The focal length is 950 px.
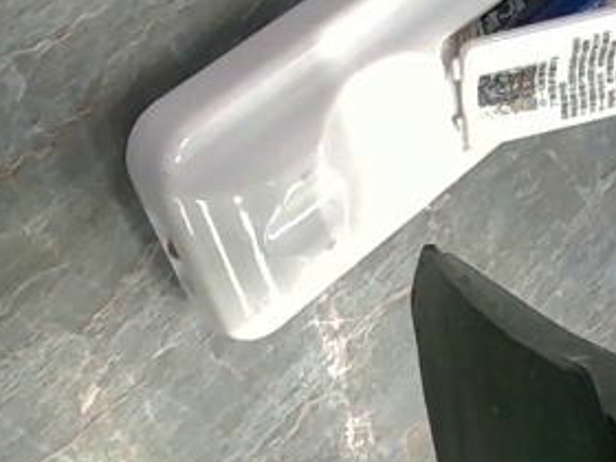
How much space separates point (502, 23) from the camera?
0.18 meters

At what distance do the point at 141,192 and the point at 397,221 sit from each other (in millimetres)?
49

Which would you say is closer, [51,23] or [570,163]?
[51,23]

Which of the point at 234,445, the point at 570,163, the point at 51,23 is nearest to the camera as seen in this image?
the point at 51,23

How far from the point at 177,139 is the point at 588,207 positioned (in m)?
0.15

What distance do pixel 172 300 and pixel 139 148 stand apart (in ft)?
0.12

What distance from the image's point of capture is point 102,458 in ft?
0.59

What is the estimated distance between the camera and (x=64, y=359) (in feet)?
0.55

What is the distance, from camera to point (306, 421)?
0.22 meters

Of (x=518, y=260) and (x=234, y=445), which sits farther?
(x=518, y=260)

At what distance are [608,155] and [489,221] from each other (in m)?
0.05

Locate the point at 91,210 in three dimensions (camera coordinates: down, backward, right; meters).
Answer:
(-0.004, -0.159, -0.037)

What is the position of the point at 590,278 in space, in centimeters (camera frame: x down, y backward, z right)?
(1.3, -27.3, 7.7)

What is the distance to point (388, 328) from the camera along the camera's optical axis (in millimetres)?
223

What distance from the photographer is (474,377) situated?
0.395 feet

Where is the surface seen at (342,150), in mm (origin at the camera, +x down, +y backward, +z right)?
(-14, -160, 5)

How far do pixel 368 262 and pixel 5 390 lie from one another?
0.276 ft

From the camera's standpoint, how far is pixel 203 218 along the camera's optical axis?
151 millimetres

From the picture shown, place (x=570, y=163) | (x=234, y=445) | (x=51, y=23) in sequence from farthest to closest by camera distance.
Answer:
(x=570, y=163) → (x=234, y=445) → (x=51, y=23)

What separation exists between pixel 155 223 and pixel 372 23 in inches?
1.97

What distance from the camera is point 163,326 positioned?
17.9 centimetres

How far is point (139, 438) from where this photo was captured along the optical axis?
0.18 m
